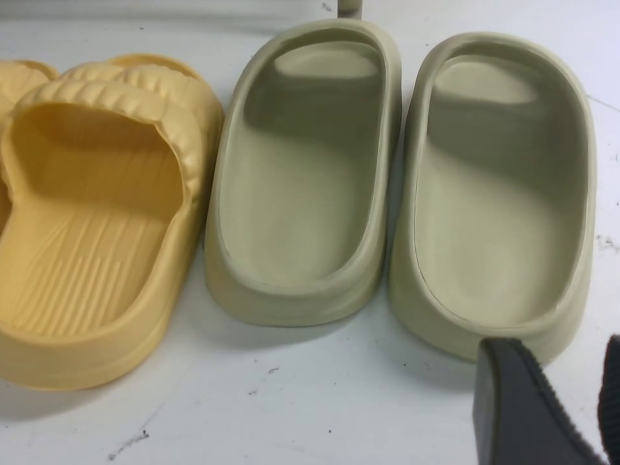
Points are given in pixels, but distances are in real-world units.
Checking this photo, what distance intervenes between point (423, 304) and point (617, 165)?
176 mm

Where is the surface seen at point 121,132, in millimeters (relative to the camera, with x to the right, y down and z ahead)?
(-109, -58, 346)

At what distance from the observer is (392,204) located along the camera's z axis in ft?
1.01

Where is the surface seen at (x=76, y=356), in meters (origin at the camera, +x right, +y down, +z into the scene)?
(-0.095, 0.050, 0.241)

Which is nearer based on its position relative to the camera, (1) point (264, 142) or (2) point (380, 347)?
(2) point (380, 347)

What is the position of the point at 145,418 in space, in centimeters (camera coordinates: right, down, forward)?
(-6.9, 7.8, 24.7)

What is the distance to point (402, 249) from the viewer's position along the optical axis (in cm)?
26.2

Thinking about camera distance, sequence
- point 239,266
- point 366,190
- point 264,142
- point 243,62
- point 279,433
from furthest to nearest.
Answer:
point 243,62 > point 264,142 > point 366,190 > point 239,266 > point 279,433

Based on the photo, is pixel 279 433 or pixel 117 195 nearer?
pixel 279 433

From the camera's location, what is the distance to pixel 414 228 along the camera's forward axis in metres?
0.26

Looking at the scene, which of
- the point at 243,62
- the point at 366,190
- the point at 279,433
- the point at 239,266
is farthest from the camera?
the point at 243,62

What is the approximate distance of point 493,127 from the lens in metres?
0.33

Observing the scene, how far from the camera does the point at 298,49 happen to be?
0.35m

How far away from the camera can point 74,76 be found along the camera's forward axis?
0.33 meters

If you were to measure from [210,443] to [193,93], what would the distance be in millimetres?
197

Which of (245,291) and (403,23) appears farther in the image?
(403,23)

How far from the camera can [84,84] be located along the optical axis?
11.76 inches

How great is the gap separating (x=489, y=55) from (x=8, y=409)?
0.29m

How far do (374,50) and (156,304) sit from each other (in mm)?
186

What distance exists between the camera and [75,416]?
0.25 metres

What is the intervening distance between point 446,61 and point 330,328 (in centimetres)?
15.9

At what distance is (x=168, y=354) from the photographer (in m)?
0.27

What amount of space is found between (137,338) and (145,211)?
82mm
